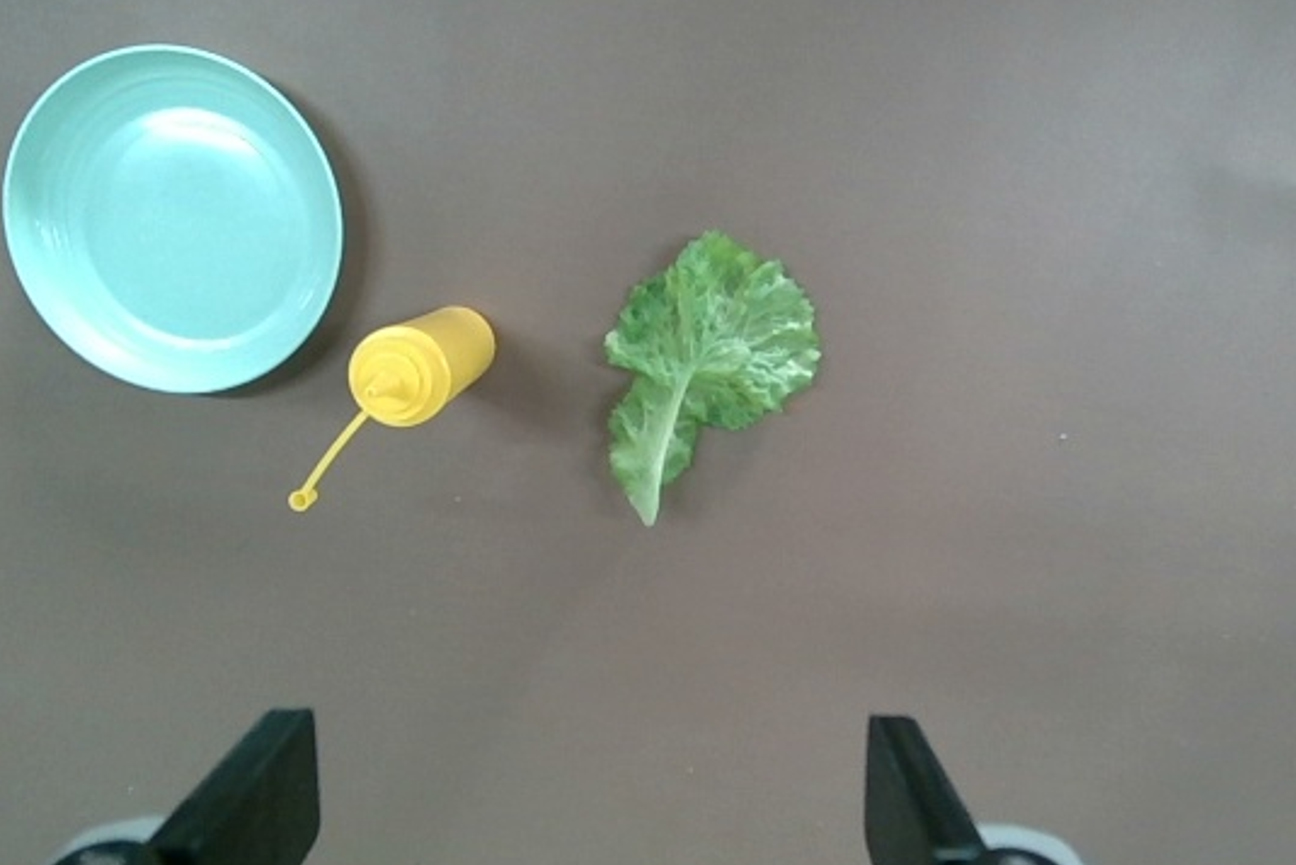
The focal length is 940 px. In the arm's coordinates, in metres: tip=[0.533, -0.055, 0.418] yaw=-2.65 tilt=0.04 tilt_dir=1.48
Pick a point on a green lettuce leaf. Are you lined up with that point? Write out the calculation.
Green lettuce leaf: at (718, 338)
Where the gripper would land: (651, 398)
Gap right in the image ≈ 0.040 m
Gap up in the image ≈ 0.035 m
Image right, in the arm's axes = (cos(yaw), sin(yaw)) = (cos(-2.65), sin(-2.65)) = (-0.882, -0.472)
Image up, in the arm's axes = (-sin(yaw), cos(yaw)) = (0.472, -0.882)
Move = gap right · image right + gap up · image up = 0.040 · (-0.882, -0.472) + 0.035 · (0.472, -0.882) = (-0.019, -0.050) m
New position = tip + move = (0.533, -0.055) + (-0.019, -0.050) = (0.514, -0.105) m
Distance to move = √((-0.019)² + (-0.050)²) = 0.053 m
Lined up (within 0.02 m)? 0.053 ≥ 0.02, so no
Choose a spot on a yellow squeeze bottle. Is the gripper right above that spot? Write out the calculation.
Yellow squeeze bottle: at (410, 367)
Where the gripper would land: (651, 398)
Gap right in the image ≈ -0.106 m
Gap up in the image ≈ 0.035 m
Image right, in the arm's axes = (cos(yaw), sin(yaw)) = (cos(-2.65), sin(-2.65)) = (-0.882, -0.472)
Image up, in the arm's axes = (-sin(yaw), cos(yaw)) = (0.472, -0.882)
Move = gap right · image right + gap up · image up = -0.106 · (-0.882, -0.472) + 0.035 · (0.472, -0.882) = (0.110, 0.019) m
New position = tip + move = (0.533, -0.055) + (0.110, 0.019) = (0.643, -0.036) m
Distance to move = √(0.110² + 0.019²) = 0.112 m
Lined up (within 0.02 m)? 0.112 ≥ 0.02, so no
